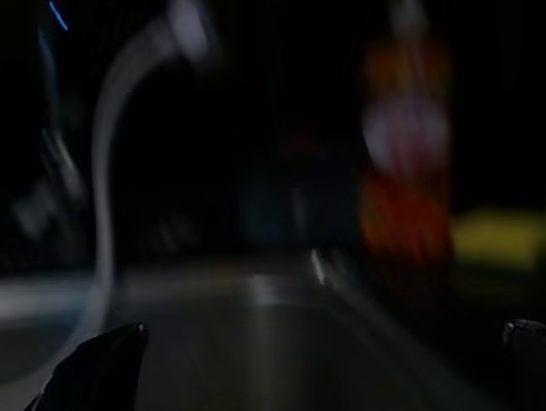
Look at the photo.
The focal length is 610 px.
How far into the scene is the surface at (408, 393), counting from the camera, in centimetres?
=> The surface at (408, 393) sits about 42.6 centimetres away.
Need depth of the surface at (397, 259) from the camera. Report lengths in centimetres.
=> 62.3 centimetres.
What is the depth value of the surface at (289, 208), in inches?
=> Its depth is about 27.1 inches.
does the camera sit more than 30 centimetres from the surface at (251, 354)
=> yes
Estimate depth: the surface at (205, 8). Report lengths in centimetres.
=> I'd estimate 55.1 centimetres.
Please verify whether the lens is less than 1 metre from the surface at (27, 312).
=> yes
